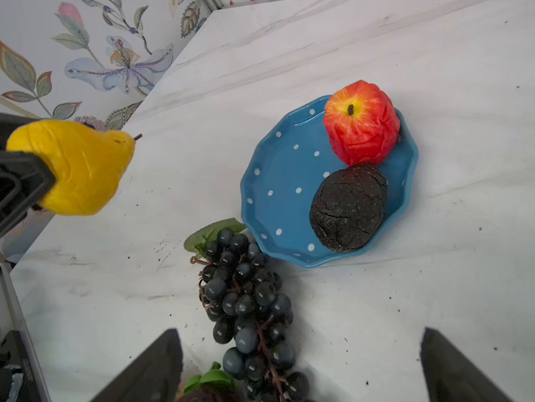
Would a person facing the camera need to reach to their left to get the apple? Yes
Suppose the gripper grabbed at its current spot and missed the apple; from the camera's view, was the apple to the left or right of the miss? Right
